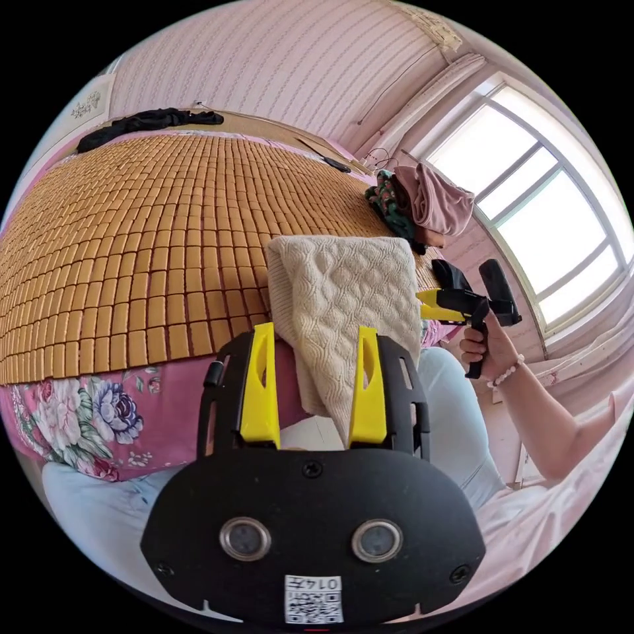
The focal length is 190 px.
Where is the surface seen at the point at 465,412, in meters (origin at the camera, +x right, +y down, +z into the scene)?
(0.267, 0.163, 0.255)

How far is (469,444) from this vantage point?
208 mm

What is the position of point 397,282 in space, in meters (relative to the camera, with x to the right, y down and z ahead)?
(0.113, -0.060, 0.255)

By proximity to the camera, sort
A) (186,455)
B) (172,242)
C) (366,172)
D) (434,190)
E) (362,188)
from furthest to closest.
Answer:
(366,172) > (362,188) > (434,190) > (172,242) > (186,455)

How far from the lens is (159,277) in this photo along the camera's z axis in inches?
7.47

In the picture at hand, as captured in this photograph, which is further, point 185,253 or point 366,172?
point 366,172

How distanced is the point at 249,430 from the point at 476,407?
1.348 feet

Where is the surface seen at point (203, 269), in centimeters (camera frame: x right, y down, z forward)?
(-16.6, -7.7, 22.9)

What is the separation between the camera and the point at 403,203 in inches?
22.73

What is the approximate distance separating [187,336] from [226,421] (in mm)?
171

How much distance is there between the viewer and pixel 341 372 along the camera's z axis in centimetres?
20.5

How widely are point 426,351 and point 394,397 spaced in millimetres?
392

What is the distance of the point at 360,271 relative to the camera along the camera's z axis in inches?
9.39

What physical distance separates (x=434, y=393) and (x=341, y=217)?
20.44 inches

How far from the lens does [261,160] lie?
1.544 ft

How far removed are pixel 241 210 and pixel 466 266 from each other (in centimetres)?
178.7

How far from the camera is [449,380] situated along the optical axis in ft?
1.008

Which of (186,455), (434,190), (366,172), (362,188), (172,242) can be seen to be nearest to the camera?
(186,455)

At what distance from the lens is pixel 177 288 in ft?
0.651

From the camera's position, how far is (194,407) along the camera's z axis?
0.162 m

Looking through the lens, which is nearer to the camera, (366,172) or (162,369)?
(162,369)

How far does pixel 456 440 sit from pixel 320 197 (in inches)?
27.26

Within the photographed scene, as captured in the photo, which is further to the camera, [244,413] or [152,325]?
[152,325]
